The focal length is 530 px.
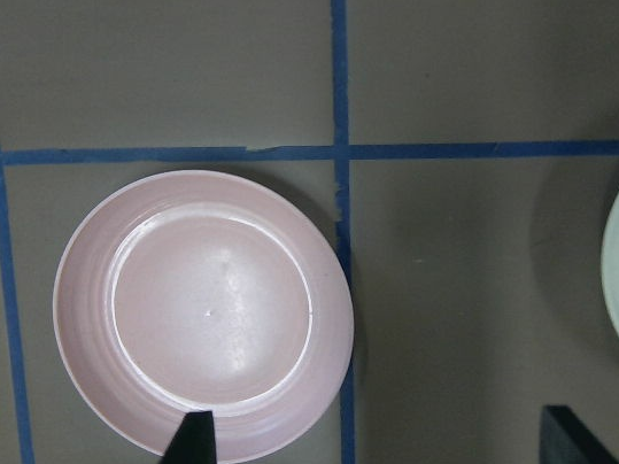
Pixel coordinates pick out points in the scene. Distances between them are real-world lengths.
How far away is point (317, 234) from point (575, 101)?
189 millimetres

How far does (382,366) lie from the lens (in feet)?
1.240

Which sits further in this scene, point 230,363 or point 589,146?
point 230,363

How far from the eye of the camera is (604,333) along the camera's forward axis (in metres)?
0.357

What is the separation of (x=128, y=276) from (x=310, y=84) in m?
0.185

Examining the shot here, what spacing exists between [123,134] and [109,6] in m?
0.085

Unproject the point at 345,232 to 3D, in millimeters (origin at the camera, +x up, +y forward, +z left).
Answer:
(0, 367, -25)

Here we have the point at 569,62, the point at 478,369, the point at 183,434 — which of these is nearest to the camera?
the point at 183,434

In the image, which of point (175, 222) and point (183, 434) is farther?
point (175, 222)

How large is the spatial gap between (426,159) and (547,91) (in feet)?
0.290

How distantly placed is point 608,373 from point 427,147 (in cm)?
20.1

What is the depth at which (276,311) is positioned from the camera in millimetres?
377

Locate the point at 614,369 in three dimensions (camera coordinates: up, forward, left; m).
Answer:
(-0.095, 0.359, -0.211)

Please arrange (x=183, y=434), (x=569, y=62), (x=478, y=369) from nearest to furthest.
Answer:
1. (x=183, y=434)
2. (x=569, y=62)
3. (x=478, y=369)

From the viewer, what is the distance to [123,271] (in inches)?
15.08

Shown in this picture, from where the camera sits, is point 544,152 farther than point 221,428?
No

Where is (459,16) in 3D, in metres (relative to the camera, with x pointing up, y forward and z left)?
(0.139, 0.339, -0.097)

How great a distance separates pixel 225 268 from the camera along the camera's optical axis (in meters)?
0.377

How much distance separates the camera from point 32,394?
41.0 centimetres

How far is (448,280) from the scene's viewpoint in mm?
364

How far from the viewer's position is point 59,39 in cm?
36.8

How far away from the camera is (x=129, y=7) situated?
0.360m

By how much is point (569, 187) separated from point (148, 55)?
295mm
